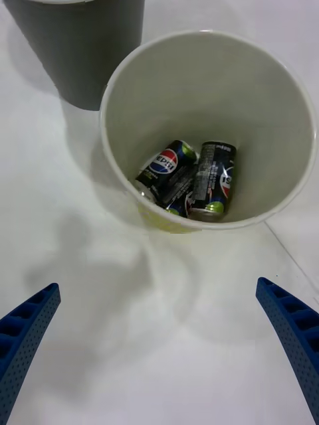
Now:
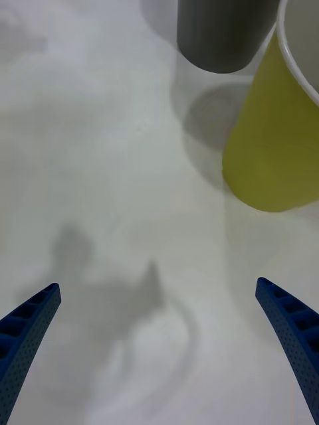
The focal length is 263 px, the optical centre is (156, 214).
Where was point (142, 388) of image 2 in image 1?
out of view
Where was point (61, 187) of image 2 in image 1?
out of view
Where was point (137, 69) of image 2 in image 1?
[29, 132]
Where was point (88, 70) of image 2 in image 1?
out of view
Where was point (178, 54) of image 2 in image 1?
[63, 101]
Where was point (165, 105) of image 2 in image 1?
[67, 161]
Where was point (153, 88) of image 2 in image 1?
[51, 147]
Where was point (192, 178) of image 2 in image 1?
[113, 225]
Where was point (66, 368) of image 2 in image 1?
out of view
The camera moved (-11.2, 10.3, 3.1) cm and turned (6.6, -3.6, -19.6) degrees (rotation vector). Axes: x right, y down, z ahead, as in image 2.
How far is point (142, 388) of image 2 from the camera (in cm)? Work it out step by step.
In image 1: out of view, so can't triangulate
Estimated depth ≈ 31.8 cm
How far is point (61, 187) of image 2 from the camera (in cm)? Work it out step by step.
In image 1: out of view, so can't triangulate
Estimated depth ≈ 37.6 cm
